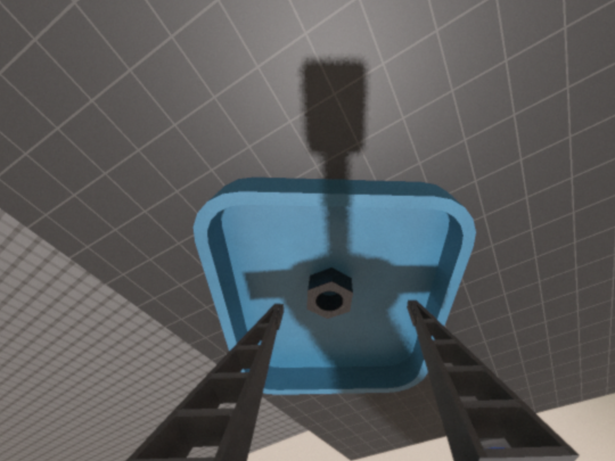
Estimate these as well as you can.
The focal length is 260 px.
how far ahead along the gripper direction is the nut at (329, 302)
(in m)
The forward offset of the nut at (329, 302) from the gripper's fingertips along the gripper's axis is 0.039 m.
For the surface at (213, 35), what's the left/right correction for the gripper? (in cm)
For the fingers to line up with the surface at (213, 35), the hand should shift 6.1 cm to the left.
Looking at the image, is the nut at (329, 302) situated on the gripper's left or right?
The lateral correction needed for the nut at (329, 302) is to the left.
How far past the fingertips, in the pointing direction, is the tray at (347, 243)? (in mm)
Depth-wise, along the approach, the tray at (347, 243) lies in front of the fingers by 44 mm.
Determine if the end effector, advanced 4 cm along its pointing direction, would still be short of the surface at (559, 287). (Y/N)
Y
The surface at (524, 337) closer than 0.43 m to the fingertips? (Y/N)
Y
